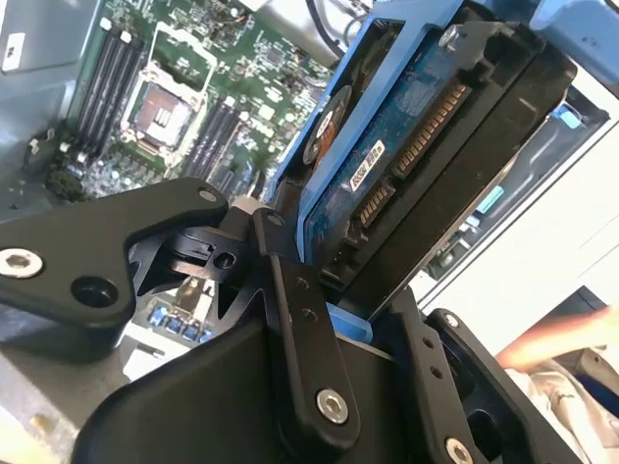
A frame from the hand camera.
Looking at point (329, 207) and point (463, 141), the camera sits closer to point (463, 141).
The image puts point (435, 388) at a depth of 8.3 cm.
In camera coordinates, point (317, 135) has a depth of 16.5 cm.
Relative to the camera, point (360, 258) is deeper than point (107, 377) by 4.0 cm.
